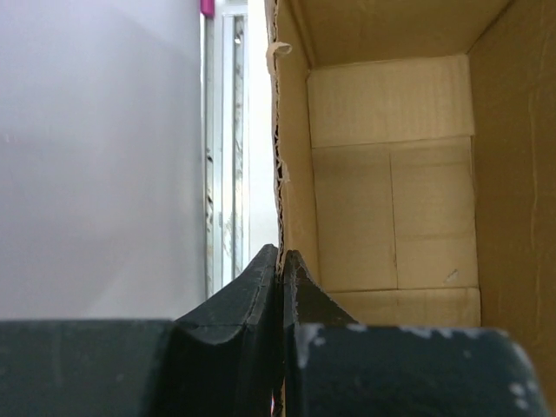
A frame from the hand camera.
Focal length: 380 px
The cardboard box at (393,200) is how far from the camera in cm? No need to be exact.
28 centimetres
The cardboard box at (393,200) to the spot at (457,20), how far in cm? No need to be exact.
13 centimetres
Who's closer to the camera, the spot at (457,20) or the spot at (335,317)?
The spot at (335,317)
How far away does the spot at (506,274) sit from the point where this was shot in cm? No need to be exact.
23 centimetres
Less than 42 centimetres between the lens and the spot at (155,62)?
Yes
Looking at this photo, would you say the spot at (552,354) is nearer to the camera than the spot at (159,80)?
Yes
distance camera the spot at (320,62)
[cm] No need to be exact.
28 centimetres
